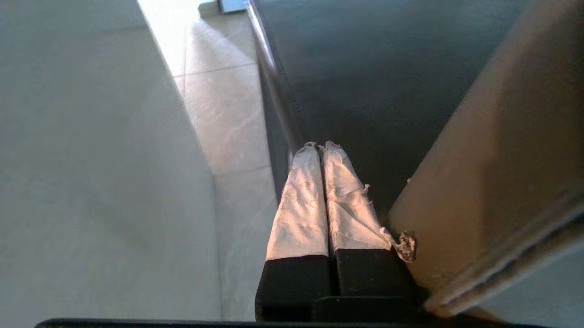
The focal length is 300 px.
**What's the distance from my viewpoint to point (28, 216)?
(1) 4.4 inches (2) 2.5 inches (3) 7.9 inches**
3

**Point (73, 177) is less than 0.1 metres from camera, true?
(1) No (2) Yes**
1

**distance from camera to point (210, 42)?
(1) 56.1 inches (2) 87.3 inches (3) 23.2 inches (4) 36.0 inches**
1

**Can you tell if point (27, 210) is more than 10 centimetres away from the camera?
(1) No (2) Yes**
2

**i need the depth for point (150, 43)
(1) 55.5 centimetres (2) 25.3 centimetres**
1

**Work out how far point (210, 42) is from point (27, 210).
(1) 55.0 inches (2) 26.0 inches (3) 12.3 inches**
1

